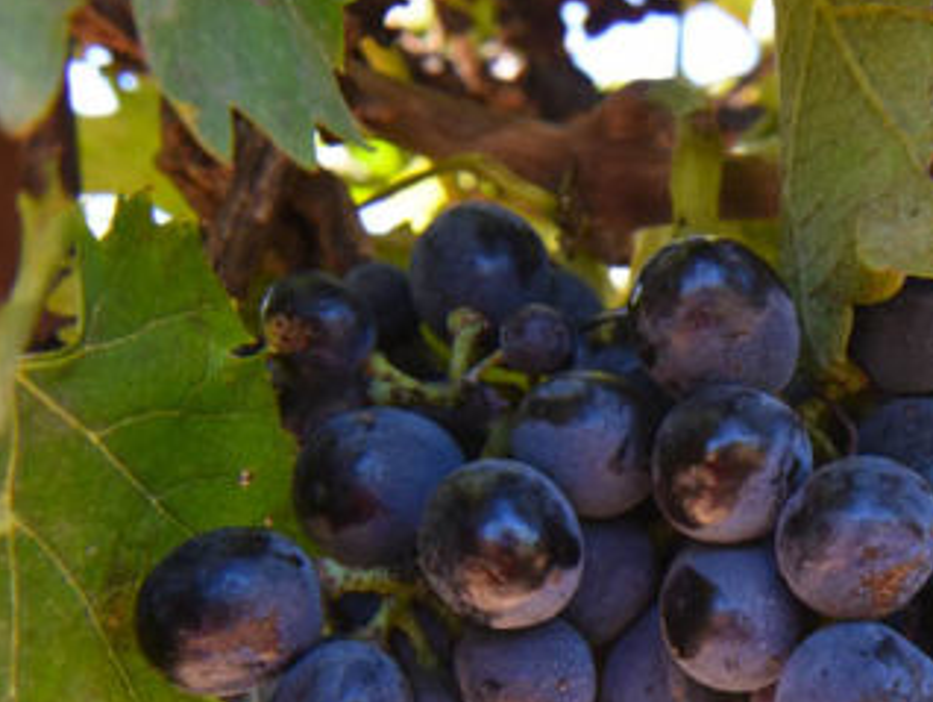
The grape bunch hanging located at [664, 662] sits 314 mm from the camera.
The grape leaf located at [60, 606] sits 320 mm from the camera.
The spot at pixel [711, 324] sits 315 mm from the camera.
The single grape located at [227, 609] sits 300 mm from the camera.
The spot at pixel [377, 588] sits 314 mm from the camera.
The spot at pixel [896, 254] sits 323 mm from the camera.
